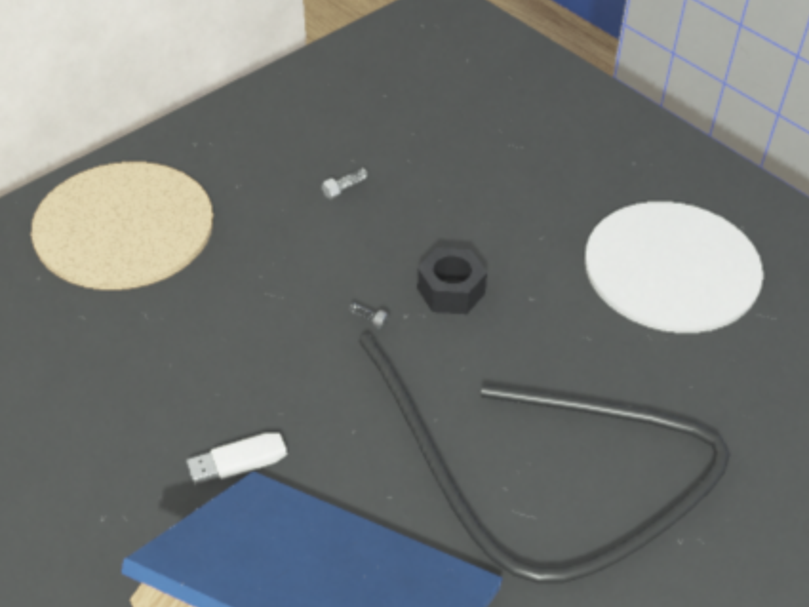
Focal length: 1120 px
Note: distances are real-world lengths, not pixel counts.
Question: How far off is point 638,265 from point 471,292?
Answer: 10.1 cm

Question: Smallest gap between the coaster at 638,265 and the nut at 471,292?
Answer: 5.9 cm

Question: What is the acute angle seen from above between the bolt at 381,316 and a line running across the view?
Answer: 30°

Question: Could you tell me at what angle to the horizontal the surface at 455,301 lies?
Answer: 88°

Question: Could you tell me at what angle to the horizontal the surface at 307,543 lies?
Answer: 31°

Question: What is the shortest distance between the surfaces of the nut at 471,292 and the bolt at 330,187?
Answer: 7.9 cm

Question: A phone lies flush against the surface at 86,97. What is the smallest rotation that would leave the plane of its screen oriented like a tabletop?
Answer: 90°

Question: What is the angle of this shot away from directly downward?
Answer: 43°

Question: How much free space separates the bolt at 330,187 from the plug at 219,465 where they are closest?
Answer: 17.2 cm

